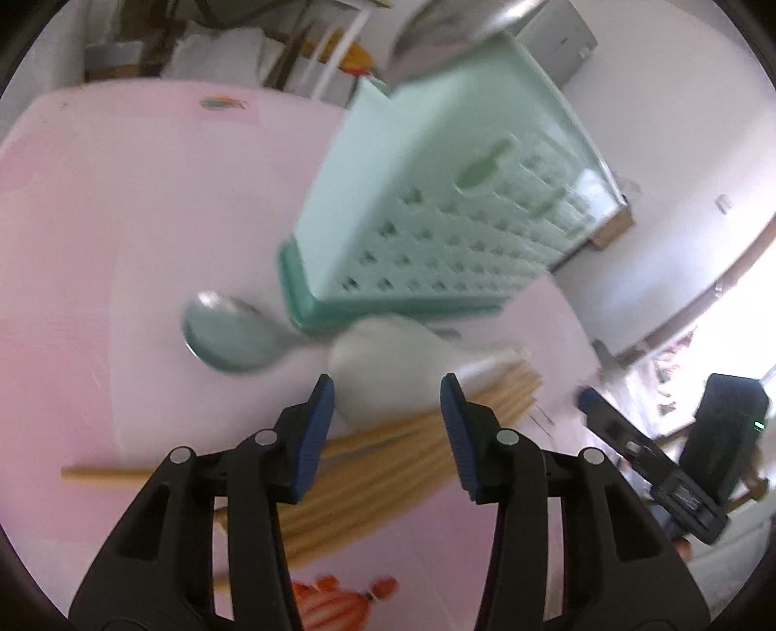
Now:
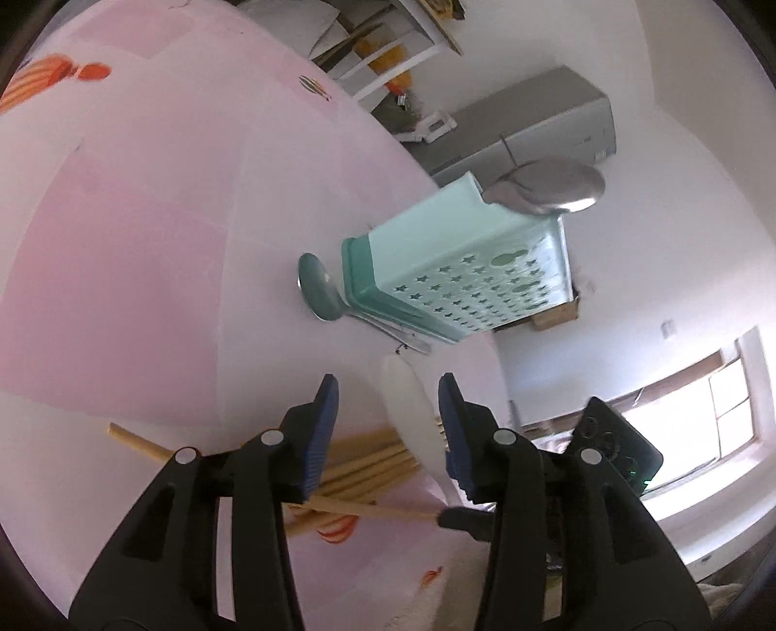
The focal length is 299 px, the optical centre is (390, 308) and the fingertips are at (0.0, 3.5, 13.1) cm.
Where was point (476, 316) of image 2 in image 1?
[504, 274]
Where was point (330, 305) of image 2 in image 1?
[254, 348]
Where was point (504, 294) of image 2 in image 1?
[522, 229]
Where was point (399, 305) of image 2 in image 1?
[376, 303]
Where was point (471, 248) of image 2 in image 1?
[400, 177]
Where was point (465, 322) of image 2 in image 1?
[495, 286]
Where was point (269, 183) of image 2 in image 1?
[166, 233]
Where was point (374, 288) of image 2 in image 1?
[315, 298]
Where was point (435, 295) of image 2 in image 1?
[413, 271]
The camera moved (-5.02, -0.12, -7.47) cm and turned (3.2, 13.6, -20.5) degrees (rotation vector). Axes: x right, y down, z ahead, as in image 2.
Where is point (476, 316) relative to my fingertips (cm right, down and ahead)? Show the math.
Same point in image 1: (504, 274)
Lens distortion: small
Corrected for the turn = (504, 274) rotated by (-3.2, -13.6, 20.5) degrees = (431, 319)
Disparity in x = 431 - 476 = -45 px
Pixels from centre = 431 - 390 = 41 px
Depth = (focal length * move right - pixels from centre * move ahead) / disparity = (299 * (-5.02) - 41 * (-7.47)) / (-45) = (-1500.98 - (-306.27)) / (-45) = -1194.71 / (-45) = 26.5 cm
Right of the camera ~ 7.8 cm
Down from the camera ~ 0.7 cm
From the fingertips = (right, down, depth) - fingertips = (7.8, 0.7, 26.5) - (0.0, 3.5, 13.1) = (7.8, -2.8, 13.4) cm
Between the fingers? no
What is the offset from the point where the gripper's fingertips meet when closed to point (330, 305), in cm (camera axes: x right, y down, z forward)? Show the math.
Same point in image 1: (254, 348)
Lens distortion: small
Corrected for the turn = (254, 348) rotated by (-3.2, -13.6, 20.5) degrees = (146, 300)
Disparity in x = 146 - 330 = -184 px
Pixels from centre = 146 - 390 = -244 px
Depth = (focal length * move right - pixels from centre * move ahead) / disparity = (299 * (-5.02) - (-244) * (-7.47)) / (-184) = (-1500.98 - 1822.68) / (-184) = -3323.66 / (-184) = 18.1 cm
Right of the camera = (x - centre x) * depth / focal length = (330 - 390) * 18.1 / 299 = -3.6 cm
Down from the camera = (y - centre y) * depth / focal length = (305 - 308) * 18.1 / 299 = -0.2 cm
From the fingertips = (right, down, depth) - fingertips = (-3.6, -0.2, 18.1) - (0.0, 3.5, 13.1) = (-3.6, -3.7, 5.0) cm
Between the fingers? no
